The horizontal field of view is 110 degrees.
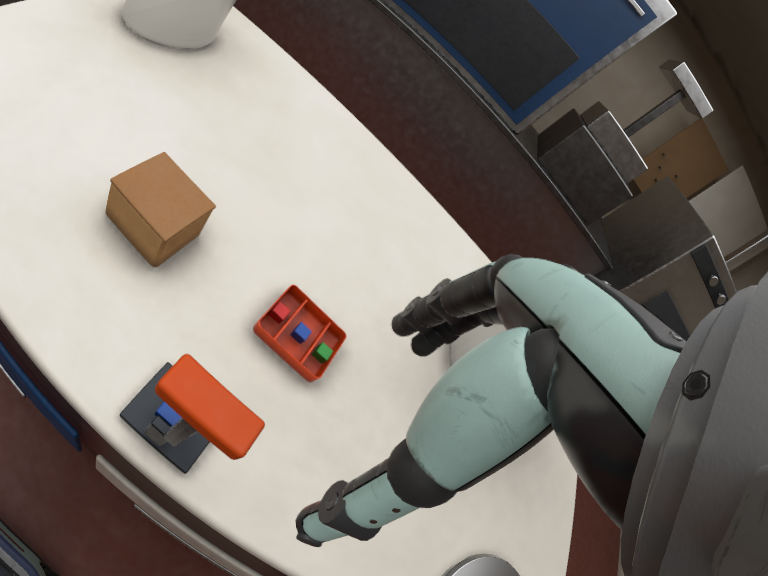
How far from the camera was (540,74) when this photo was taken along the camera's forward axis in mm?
2031

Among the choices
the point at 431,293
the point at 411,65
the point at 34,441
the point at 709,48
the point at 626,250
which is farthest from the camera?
the point at 709,48

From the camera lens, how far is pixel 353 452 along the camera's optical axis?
650 millimetres

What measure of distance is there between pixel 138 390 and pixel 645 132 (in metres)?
5.11

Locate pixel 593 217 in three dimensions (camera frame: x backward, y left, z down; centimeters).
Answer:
(-244.6, -143.4, -48.2)

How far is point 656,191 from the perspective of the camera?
2.68m

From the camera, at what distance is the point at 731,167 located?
3.43 metres

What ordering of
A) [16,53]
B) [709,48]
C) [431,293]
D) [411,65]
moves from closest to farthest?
1. [431,293]
2. [16,53]
3. [411,65]
4. [709,48]

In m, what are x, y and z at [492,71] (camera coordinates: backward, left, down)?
(-2.128, -0.662, -1.320)

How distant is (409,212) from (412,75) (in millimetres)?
1662

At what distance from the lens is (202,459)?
482mm

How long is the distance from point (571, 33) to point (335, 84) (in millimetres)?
1605

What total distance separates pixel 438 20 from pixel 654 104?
3.16 metres

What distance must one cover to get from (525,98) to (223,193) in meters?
2.09

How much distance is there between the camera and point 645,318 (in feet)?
0.21

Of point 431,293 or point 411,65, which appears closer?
point 431,293

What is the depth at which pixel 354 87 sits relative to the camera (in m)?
2.51

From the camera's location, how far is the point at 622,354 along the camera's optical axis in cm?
5.7

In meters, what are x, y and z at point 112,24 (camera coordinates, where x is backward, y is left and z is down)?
(-0.701, 0.700, -0.680)

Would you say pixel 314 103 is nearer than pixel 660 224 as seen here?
Yes

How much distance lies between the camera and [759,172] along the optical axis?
3.26 meters

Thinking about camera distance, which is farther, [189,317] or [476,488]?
[476,488]

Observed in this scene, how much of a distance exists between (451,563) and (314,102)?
1246 mm
